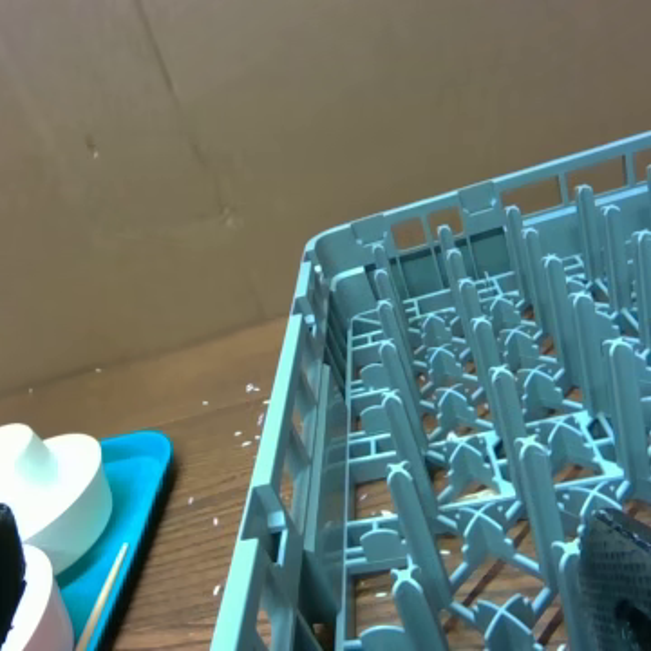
If you cut the photo in half but wanted to keep the cup at (29,487), which half would you throw away, right or left?
right
If the rack at (594,454) were slid straight up to the top edge of the photo, would it still be in the left half?
no
